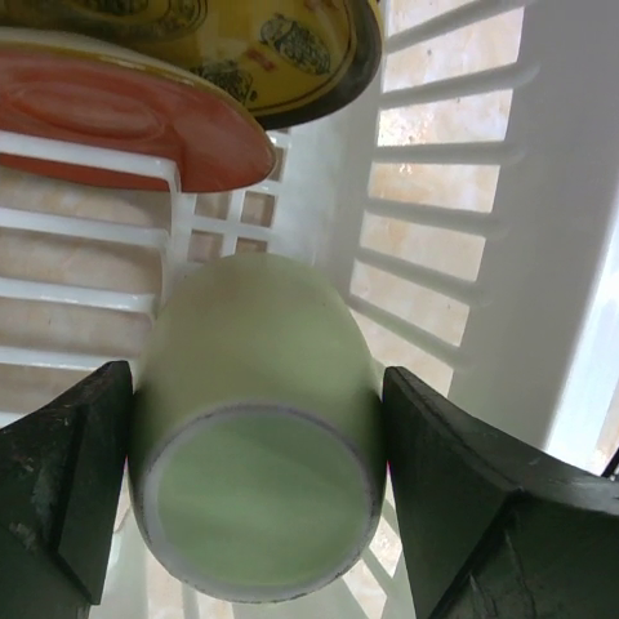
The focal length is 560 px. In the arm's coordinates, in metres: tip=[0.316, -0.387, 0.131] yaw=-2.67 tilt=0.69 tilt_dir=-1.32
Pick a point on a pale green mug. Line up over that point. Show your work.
Pale green mug: pixel (255, 451)
Where the gripper would land: (255, 381)
Error right in the picture ~ -0.007 m
Error up in the picture ~ -0.002 m
Picture right, in the arm's axes = (cos(yaw), sin(yaw)) = (cos(-2.67), sin(-2.67)) = (-0.891, -0.454)
Picture up, in the arm's axes = (-sin(yaw), cos(yaw)) = (0.454, -0.891)
Move = error right * picture right + error up * picture up = -0.007 * (-0.891, -0.454) + (-0.002) * (0.454, -0.891) = (0.005, 0.005) m
Goal = tip + move = (0.316, -0.387) + (0.005, 0.005) = (0.321, -0.382) m
Distance to move = sqrt(0.005**2 + 0.005**2) = 0.007 m
Lined up to begin with (within 0.02 m)? 0.007 < 0.02, so yes
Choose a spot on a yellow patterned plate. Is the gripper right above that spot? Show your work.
Yellow patterned plate: pixel (289, 52)
Where the gripper would land: (255, 381)
Error right in the picture ~ 0.015 m
Error up in the picture ~ 0.090 m
Picture right, in the arm's axes = (cos(yaw), sin(yaw)) = (cos(-2.67), sin(-2.67)) = (-0.891, -0.454)
Picture up, in the arm's axes = (-sin(yaw), cos(yaw)) = (0.454, -0.891)
Move = error right * picture right + error up * picture up = 0.015 * (-0.891, -0.454) + 0.090 * (0.454, -0.891) = (0.027, -0.087) m
Goal = tip + move = (0.316, -0.387) + (0.027, -0.087) = (0.343, -0.474) m
Distance to move = sqrt(0.027**2 + (-0.087)**2) = 0.091 m
Lined up (within 0.02 m)? 0.091 >= 0.02, so no
